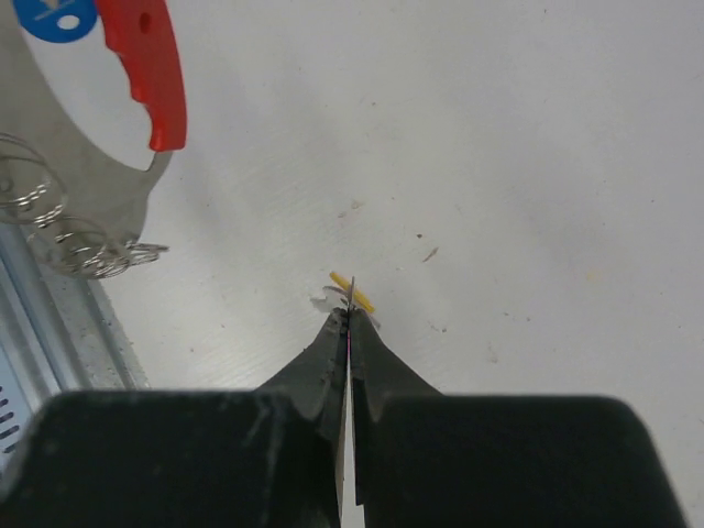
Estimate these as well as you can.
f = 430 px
Q1. Answer this for the image: the spot at pixel <350, 274> closer to the camera than the spot at pixel <246, 439>? (yes/no)
A1. No

Q2. Give an estimate of the distance between the spot at pixel <583, 290> and the spot at pixel <246, 439>. No need to be exact.
A2. Around 13 in.

Q3. Let me know the depth of the spot at pixel <274, 219>. No need to be exact.
A3. 13 in, roughly.

Q4. How far from the spot at pixel <338, 90> is the spot at pixel <190, 287>? No need to be exact.
A4. ~8 in

Q5. How far does the camera sit from the spot at pixel <640, 135>? No need to be exact.
A5. 13 in, roughly.

